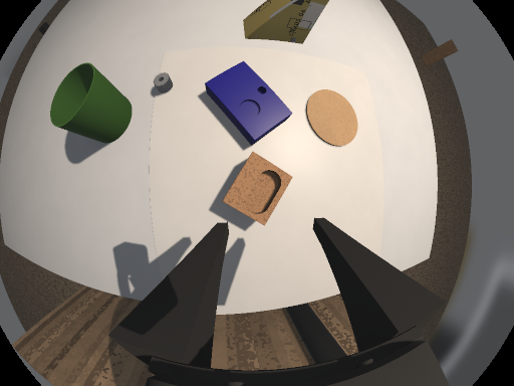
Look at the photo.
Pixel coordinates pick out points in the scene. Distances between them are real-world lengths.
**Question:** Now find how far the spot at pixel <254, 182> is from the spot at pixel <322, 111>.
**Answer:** About 16.2 centimeters.

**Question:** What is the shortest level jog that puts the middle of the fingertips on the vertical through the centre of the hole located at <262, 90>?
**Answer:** About 15.2 centimeters.

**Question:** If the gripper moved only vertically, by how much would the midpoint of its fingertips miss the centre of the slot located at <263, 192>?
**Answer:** About 2.4 centimeters.

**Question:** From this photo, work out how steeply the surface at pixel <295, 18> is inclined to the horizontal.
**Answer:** About 90°.

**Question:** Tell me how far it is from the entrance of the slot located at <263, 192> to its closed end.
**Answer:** About 1.2 centimeters.

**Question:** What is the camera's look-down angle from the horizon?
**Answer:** About 81°.

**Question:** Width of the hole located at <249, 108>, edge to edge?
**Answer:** About 2.6 centimeters.

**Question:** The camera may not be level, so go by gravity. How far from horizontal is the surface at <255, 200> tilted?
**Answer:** About 0°.

